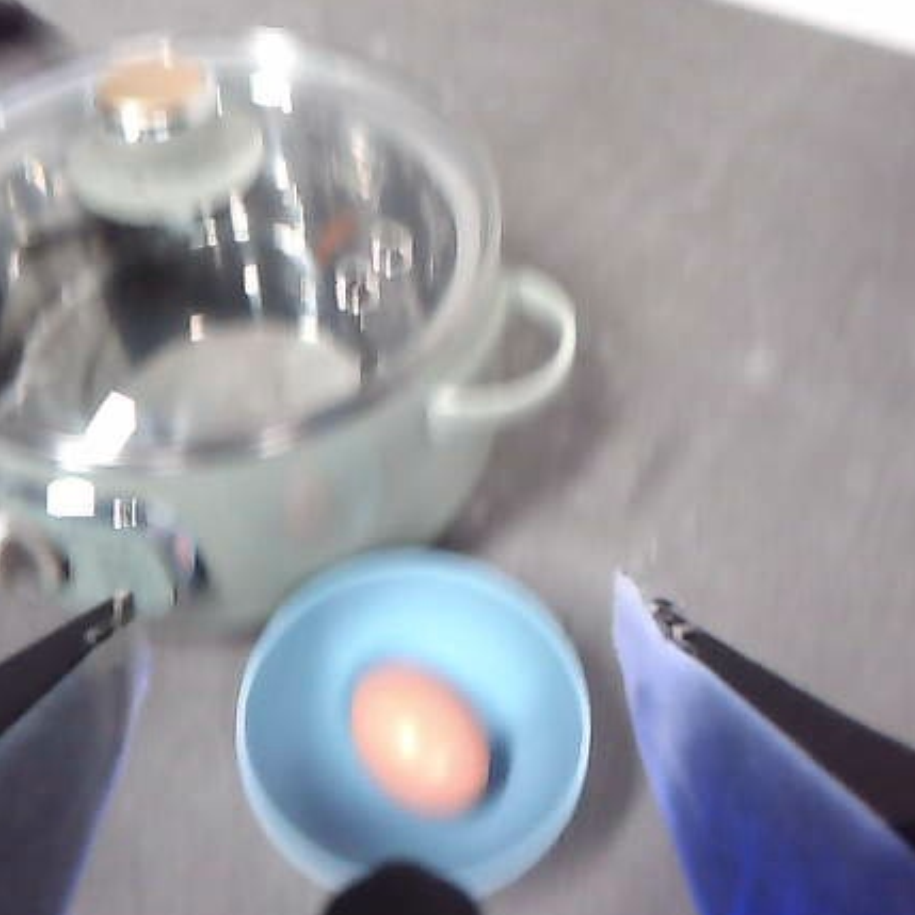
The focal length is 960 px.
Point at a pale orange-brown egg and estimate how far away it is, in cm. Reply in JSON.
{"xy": [416, 734], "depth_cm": 34.3}
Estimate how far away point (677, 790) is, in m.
0.11
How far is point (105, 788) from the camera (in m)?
0.12
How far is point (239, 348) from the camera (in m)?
0.47
